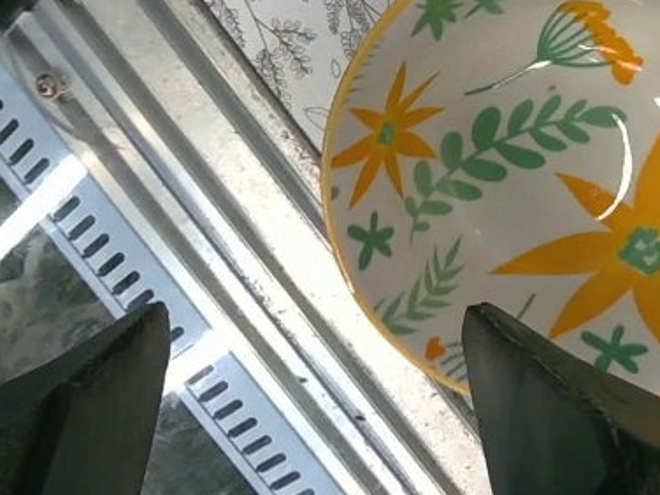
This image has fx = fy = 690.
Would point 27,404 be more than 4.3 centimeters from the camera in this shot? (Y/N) Y
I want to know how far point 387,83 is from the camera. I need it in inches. 7.0 inches
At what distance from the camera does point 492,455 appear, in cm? 12.6 centimeters
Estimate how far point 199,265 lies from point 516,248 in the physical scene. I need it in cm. 14.8 centimeters
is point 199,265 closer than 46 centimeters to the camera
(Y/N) Y
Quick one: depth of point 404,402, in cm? 30.3 centimeters
